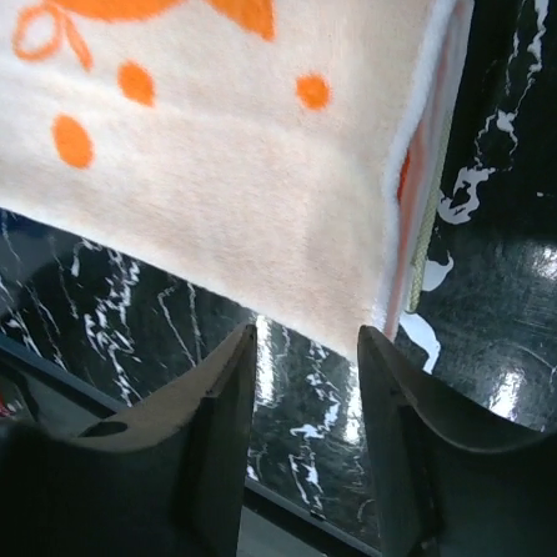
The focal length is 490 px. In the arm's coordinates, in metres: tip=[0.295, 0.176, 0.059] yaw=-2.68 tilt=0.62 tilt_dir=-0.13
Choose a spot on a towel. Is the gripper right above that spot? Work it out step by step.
Towel: pixel (236, 126)
Spot straight below the gripper: (347, 293)
Error right in the image ≈ -0.046 m
Error up in the image ≈ 0.051 m
Image right, in the arm's axes = (cos(yaw), sin(yaw)) = (cos(-2.68), sin(-2.68)) = (-0.895, -0.445)
Image up, in the arm's axes = (-sin(yaw), cos(yaw)) = (0.445, -0.895)
Move = error right × image right + error up × image up = -0.046 × (-0.895, -0.445) + 0.051 × (0.445, -0.895) = (0.064, -0.025) m
Target = tip + move = (0.295, 0.176) + (0.064, -0.025) = (0.359, 0.151) m
Distance to move = √(0.064² + (-0.025)²) = 0.069 m
Lined up (within 0.02 m)? 0.069 ≥ 0.02, so no
